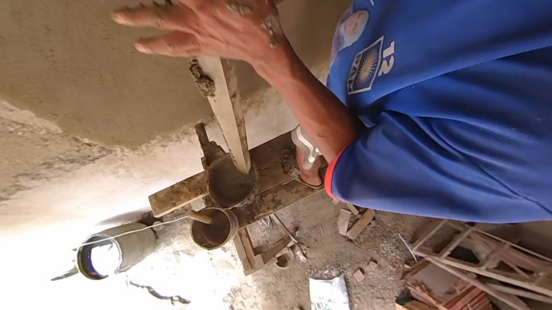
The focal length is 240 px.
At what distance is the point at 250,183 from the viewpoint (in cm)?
125.3

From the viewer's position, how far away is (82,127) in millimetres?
982

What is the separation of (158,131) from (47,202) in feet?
2.92

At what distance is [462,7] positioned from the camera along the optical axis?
0.17 m

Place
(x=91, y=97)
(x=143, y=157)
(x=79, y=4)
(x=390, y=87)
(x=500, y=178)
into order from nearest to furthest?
(x=500, y=178), (x=390, y=87), (x=79, y=4), (x=91, y=97), (x=143, y=157)

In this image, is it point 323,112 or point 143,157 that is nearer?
point 323,112

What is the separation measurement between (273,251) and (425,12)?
149.3 centimetres

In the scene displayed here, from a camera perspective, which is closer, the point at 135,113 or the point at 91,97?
the point at 91,97

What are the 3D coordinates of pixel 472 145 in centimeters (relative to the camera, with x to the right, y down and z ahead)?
(13.2, -0.6, 16.4)

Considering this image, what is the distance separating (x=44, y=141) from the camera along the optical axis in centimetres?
99.2

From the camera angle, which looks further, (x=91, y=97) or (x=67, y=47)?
(x=91, y=97)

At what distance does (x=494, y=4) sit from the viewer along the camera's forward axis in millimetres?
150

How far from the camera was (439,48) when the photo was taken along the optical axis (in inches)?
7.18

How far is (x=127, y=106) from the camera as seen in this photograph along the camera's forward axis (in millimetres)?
991

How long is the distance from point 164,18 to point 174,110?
1.02 meters

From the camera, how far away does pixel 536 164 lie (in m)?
0.13

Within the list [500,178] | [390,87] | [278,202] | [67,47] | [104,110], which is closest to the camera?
[500,178]

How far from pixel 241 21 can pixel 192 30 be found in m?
0.06

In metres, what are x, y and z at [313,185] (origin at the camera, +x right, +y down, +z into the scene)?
(0.197, 0.157, 1.270)

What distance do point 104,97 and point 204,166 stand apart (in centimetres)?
59.2

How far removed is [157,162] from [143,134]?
1.677 feet

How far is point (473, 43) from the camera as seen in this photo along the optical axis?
161mm

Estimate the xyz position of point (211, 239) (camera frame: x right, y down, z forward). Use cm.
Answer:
(-29.7, 39.1, 113.2)
